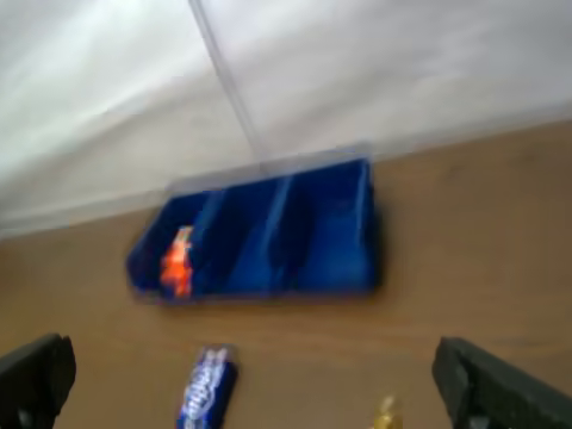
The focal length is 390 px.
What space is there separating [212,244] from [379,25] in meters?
0.333

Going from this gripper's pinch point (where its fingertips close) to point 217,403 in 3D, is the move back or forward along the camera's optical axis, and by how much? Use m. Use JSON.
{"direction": "forward", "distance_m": 0.242}

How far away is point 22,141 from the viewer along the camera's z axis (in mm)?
761

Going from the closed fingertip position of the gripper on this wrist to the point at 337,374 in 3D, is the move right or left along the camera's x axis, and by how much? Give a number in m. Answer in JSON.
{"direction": "right", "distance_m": 0.052}

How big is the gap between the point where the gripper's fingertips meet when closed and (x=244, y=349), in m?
0.321

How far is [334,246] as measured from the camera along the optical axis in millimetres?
466

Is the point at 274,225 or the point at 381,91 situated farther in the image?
the point at 381,91

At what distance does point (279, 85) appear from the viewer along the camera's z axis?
0.558 meters

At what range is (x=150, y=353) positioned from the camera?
1.439ft

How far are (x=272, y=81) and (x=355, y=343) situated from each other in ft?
1.224

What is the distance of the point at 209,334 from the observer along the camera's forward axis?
1.415ft

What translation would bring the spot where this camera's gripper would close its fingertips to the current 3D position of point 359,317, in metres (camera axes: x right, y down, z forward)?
(0.077, 0.069, 0.285)

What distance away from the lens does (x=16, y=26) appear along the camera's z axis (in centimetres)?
59.2

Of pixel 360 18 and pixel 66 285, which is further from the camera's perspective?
pixel 66 285

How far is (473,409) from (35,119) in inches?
33.22

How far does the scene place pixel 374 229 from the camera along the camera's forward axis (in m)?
0.471

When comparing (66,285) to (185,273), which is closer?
(185,273)

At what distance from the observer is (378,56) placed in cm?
50.5

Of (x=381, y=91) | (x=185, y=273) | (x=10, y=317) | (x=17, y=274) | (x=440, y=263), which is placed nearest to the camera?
(x=440, y=263)

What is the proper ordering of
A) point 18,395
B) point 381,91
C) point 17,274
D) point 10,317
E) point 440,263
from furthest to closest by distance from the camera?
point 17,274 > point 10,317 > point 381,91 > point 440,263 > point 18,395

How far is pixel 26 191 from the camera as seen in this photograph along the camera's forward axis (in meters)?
0.869

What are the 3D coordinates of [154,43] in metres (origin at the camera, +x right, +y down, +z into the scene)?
(-0.192, -0.250, 0.557)

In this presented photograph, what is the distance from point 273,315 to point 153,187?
44.5 cm

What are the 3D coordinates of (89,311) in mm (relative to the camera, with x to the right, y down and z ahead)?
(-283, 140, 540)

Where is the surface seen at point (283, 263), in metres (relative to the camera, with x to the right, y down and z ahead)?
(-0.004, 0.051, 0.407)

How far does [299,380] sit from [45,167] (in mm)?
730

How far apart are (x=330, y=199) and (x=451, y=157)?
0.166m
